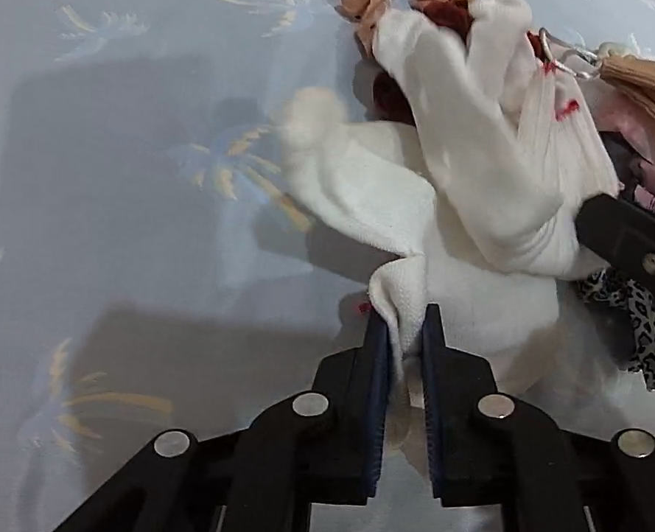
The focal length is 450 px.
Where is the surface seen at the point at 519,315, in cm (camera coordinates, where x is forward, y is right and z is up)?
(12.9, 5.8, -1.6)

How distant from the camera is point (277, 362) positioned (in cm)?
14.1

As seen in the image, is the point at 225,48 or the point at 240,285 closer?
the point at 240,285

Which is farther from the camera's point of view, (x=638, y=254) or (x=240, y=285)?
(x=240, y=285)

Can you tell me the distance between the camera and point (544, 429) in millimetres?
69

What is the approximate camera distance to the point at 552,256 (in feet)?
0.406

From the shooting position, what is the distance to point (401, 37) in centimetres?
13.8

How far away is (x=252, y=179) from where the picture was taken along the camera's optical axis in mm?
157

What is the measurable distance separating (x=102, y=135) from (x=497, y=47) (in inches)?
5.69

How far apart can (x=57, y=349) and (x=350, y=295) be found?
10.2cm

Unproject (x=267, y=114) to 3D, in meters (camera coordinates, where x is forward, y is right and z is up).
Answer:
(0.165, -0.024, 0.057)

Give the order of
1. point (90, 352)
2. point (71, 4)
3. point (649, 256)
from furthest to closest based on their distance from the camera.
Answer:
point (71, 4)
point (90, 352)
point (649, 256)

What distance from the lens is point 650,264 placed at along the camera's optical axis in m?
0.100

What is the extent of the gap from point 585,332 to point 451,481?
0.126 m

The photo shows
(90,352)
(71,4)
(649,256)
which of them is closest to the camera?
(649,256)

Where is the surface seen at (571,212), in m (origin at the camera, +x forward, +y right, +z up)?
(0.125, 0.075, 0.015)

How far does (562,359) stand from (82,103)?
8.41 inches

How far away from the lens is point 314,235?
0.155 metres

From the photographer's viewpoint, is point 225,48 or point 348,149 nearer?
point 348,149

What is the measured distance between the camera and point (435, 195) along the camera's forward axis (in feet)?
0.400

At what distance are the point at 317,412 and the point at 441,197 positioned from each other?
7.1 centimetres

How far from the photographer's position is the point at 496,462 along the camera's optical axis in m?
0.069
